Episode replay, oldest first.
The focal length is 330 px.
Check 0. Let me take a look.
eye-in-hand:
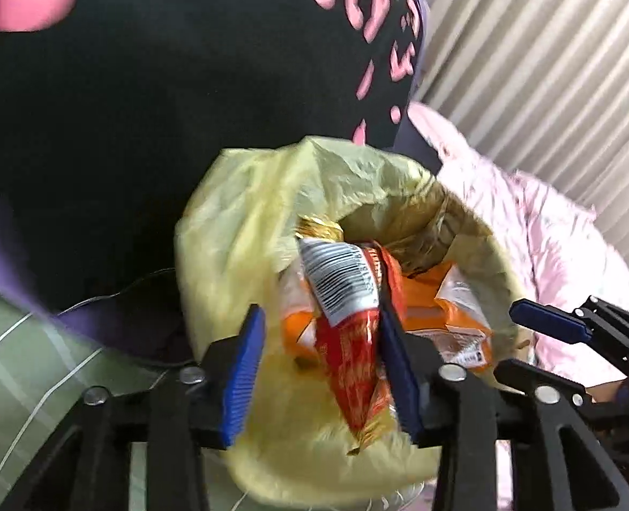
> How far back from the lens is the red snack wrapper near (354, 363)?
4.2 in
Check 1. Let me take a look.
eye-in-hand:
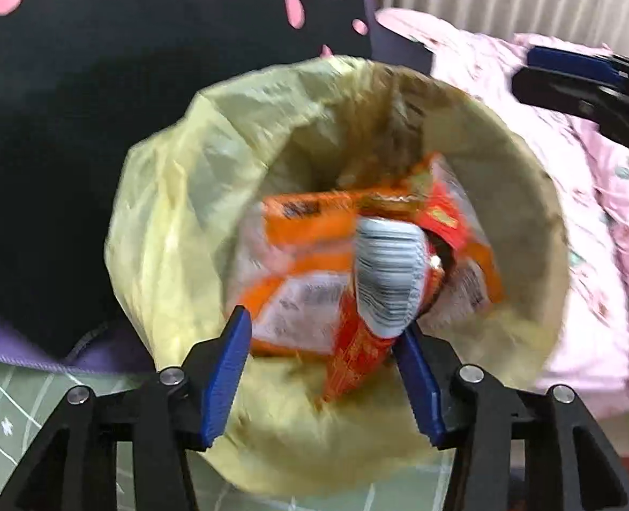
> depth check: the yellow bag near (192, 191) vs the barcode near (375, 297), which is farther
The yellow bag
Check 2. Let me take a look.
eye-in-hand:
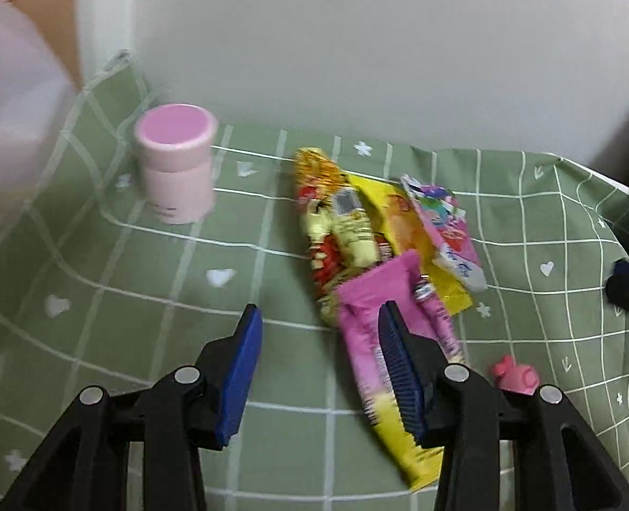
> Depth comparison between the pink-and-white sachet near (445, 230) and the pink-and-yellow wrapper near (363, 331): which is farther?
The pink-and-white sachet
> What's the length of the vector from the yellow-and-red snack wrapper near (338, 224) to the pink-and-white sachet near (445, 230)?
3.9 in
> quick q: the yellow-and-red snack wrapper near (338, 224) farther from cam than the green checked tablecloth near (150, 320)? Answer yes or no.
Yes
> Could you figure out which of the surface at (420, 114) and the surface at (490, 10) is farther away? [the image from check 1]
The surface at (490, 10)
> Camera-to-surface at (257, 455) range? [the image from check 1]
4.1 in
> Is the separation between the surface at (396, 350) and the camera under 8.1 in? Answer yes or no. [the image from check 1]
Yes
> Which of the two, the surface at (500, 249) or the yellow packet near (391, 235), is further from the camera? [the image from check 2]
The surface at (500, 249)
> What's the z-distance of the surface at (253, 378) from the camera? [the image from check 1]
4.7 in
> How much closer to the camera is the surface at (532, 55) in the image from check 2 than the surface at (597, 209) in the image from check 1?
15.9 in
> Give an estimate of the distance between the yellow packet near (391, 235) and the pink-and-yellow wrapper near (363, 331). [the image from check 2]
3.0 in
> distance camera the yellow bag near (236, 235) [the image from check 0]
6.4 in
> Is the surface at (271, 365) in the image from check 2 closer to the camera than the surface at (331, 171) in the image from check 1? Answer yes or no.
Yes
